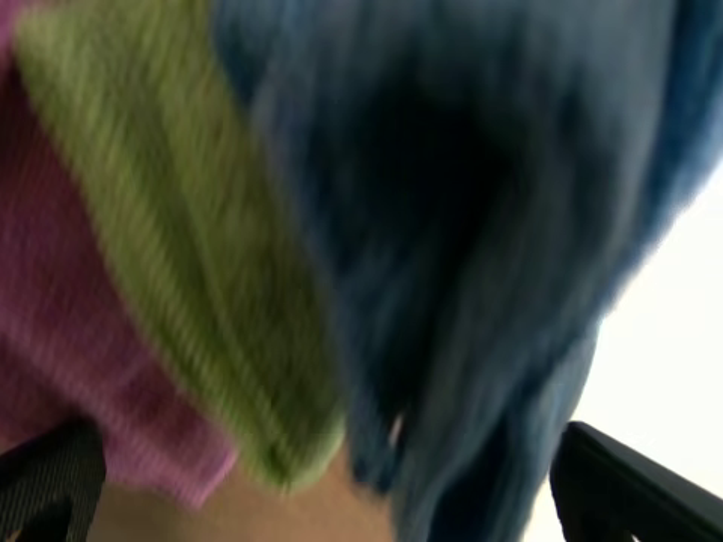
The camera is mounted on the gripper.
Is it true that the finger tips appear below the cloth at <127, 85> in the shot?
yes
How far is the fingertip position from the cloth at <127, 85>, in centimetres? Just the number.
7.1
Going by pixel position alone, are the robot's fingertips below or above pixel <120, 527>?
above
